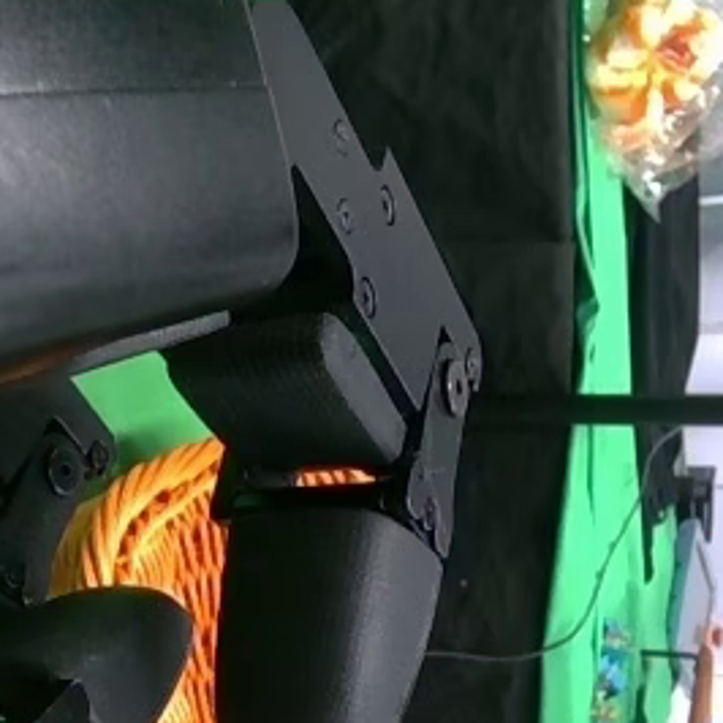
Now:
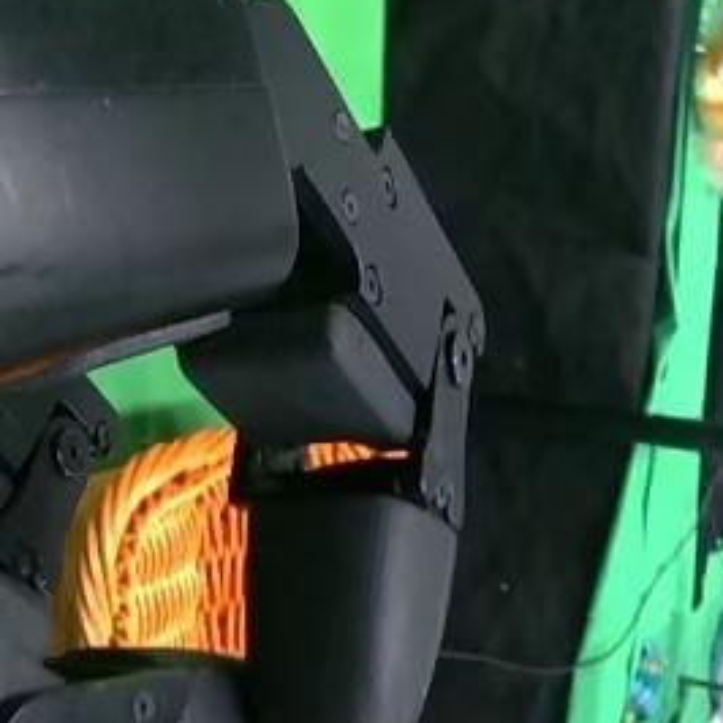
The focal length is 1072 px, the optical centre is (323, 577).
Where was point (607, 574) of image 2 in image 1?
[562, 556]
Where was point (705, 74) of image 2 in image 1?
[594, 62]
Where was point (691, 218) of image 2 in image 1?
[598, 202]
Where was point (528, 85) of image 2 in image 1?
[426, 90]
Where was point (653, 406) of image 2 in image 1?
[585, 387]
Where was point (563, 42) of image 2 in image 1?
[455, 44]
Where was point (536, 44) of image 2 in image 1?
[429, 49]
